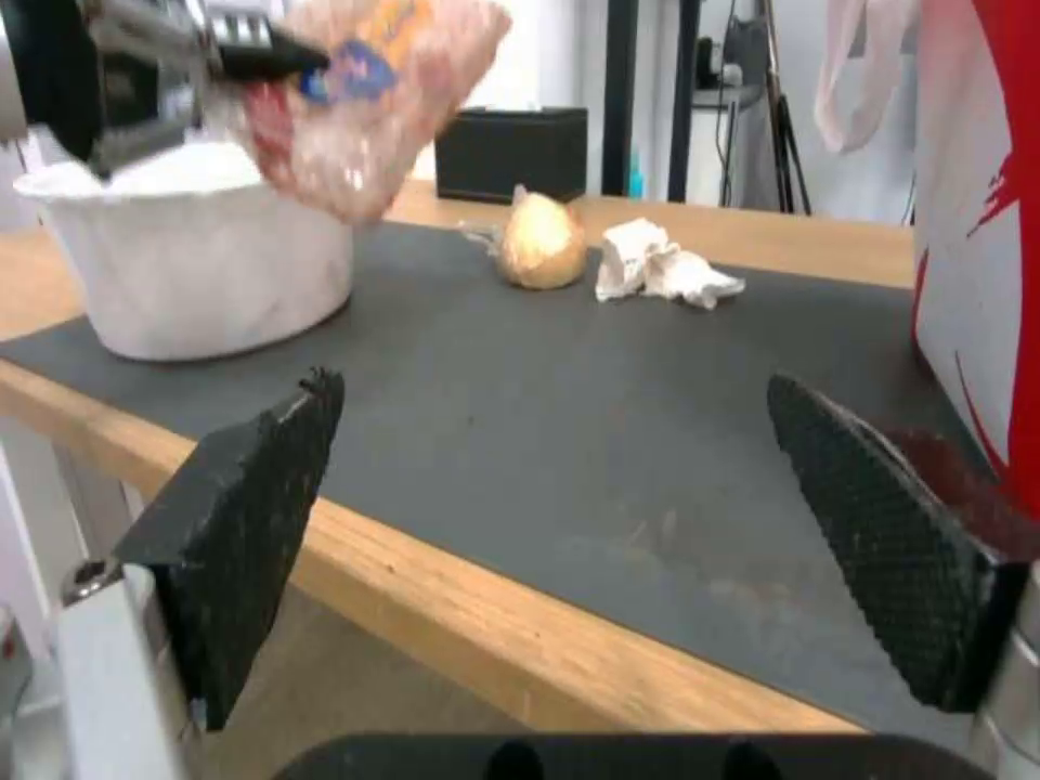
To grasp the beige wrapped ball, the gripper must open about 0.077 metres.
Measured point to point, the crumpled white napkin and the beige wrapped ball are 0.106 metres apart.
